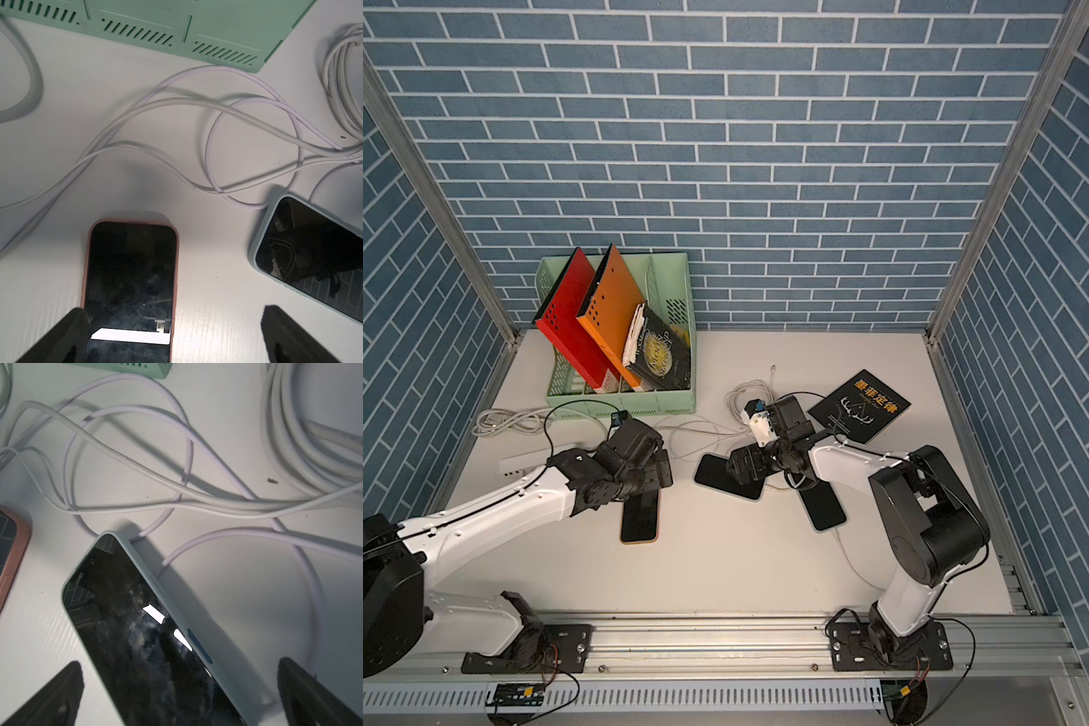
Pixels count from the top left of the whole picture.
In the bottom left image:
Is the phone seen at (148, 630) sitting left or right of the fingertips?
left
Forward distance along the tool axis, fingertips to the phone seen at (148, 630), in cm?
2.9 cm
